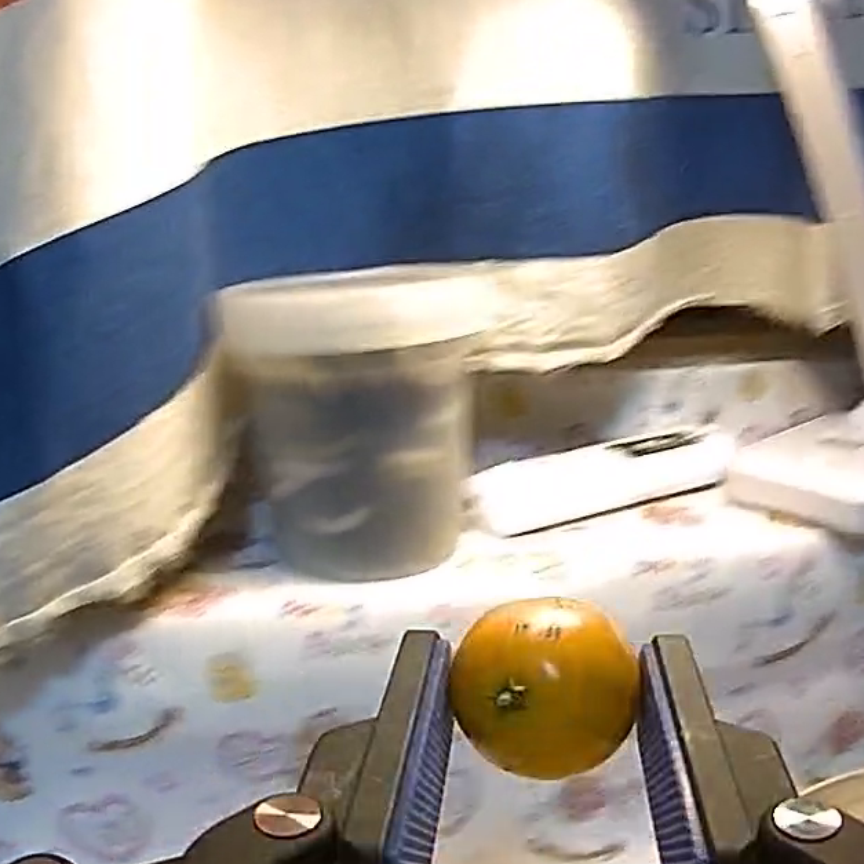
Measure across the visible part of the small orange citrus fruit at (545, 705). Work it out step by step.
Physical size: about 2.6 cm
Edges: (545, 598), (545, 780)
Size in pixels = 780 - 598 = 182 px
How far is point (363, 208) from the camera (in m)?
0.344
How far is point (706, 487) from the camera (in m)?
0.387
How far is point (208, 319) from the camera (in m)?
0.282
